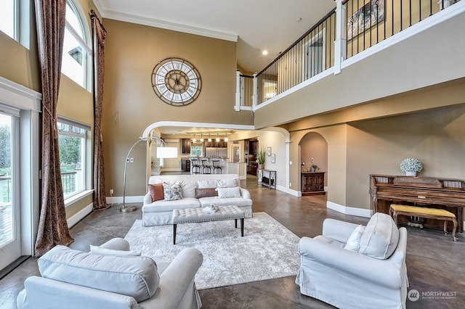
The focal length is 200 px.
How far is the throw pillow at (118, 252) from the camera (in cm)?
151.8
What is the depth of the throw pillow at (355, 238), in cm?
210.7
